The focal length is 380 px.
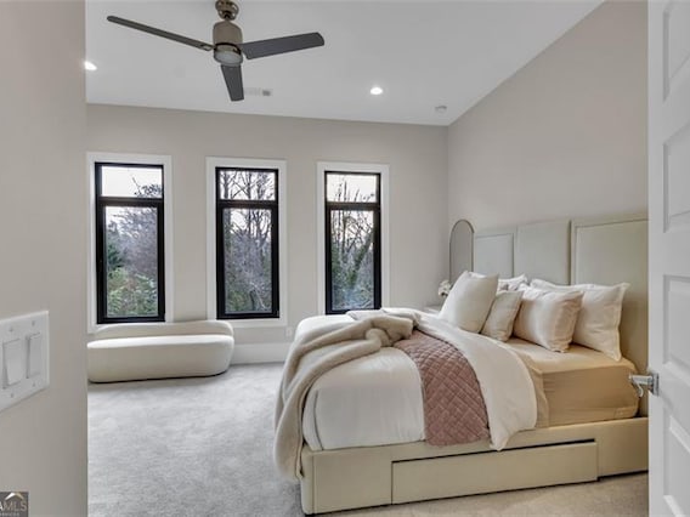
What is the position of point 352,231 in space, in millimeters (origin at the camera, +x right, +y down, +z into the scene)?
(101, -351, 4868)

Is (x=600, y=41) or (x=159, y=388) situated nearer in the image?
(x=600, y=41)

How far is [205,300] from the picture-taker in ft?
14.4

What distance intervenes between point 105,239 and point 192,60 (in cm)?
229

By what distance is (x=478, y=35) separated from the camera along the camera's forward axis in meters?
2.93

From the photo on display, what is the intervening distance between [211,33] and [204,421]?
116 inches

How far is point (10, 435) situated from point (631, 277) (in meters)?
2.87

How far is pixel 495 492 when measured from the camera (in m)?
2.02

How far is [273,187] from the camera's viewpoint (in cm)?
464

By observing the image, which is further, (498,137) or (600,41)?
(498,137)

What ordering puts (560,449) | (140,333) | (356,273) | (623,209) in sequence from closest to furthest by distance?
1. (560,449)
2. (623,209)
3. (140,333)
4. (356,273)

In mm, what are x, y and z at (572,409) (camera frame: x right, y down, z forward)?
(1250, 830, 2092)

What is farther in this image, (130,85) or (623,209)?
(130,85)

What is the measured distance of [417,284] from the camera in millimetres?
4892

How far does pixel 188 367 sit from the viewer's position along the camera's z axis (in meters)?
3.87

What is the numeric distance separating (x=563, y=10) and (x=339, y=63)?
1.70m

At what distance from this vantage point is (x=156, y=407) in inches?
125

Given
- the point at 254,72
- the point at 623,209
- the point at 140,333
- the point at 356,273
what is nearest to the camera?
the point at 623,209

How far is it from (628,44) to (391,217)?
9.30 feet

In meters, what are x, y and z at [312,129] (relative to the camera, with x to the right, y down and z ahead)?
(-0.39, -1.58, 4.63)

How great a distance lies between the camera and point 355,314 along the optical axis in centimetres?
326

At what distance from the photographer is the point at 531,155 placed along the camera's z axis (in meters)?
3.38

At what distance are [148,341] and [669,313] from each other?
13.6ft
